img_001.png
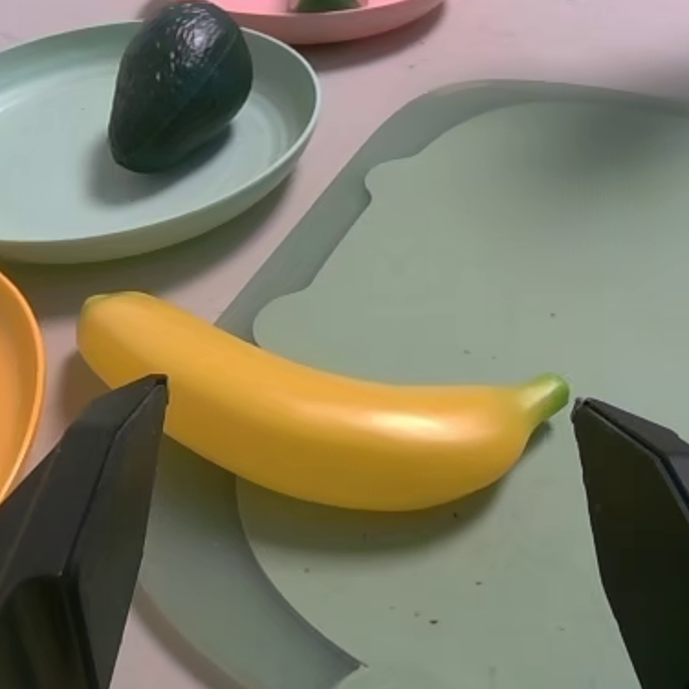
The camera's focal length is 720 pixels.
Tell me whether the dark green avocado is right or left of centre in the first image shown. Left.
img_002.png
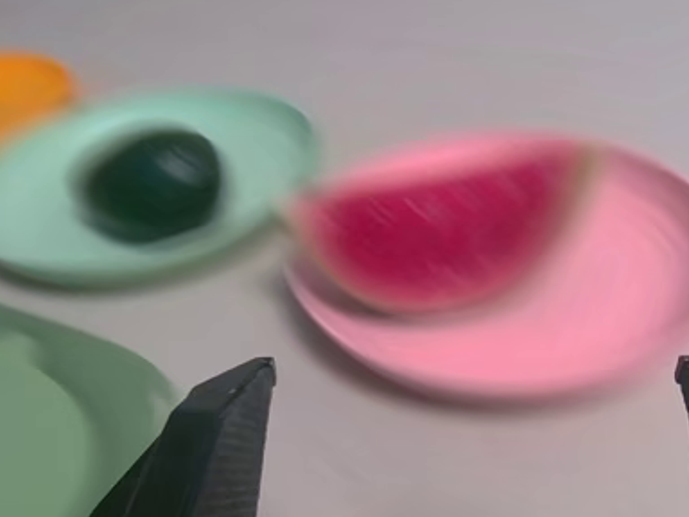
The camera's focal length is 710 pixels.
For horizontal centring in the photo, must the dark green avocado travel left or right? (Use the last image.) Right.
